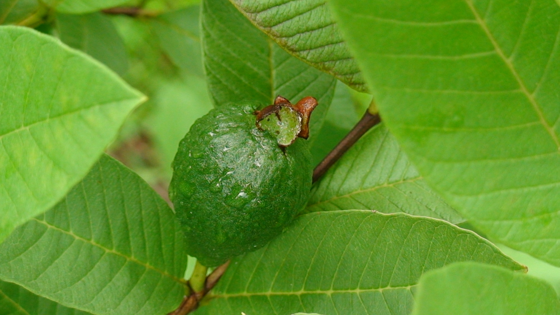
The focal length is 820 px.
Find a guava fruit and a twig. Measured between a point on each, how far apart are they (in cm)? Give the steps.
Guava fruit: pixel (241, 177), depth ≈ 20.8 cm
Twig: pixel (346, 143), depth ≈ 24.5 cm
Difference in the image plane ≈ 3.1 cm
Depth difference = 24.5 - 20.8 = 3.7 cm
Straight-line distance = √(difference in the image plane² + depth difference²) = √(3.1² + 3.7²) = 4.8 cm
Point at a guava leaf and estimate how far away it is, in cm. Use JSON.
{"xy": [377, 182], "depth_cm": 24.2}
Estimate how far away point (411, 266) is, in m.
0.21
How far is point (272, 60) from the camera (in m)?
0.25
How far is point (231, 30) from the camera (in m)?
0.24
